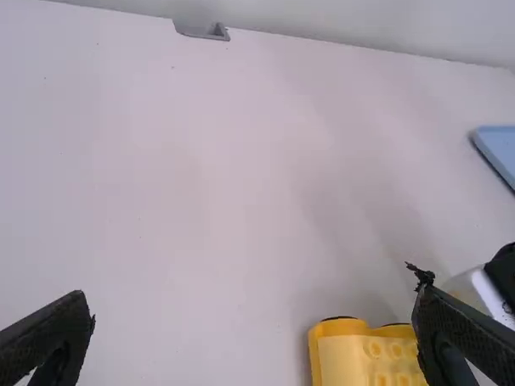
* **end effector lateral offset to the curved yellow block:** right 5.8 centimeters
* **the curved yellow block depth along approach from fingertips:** 5.7 centimeters
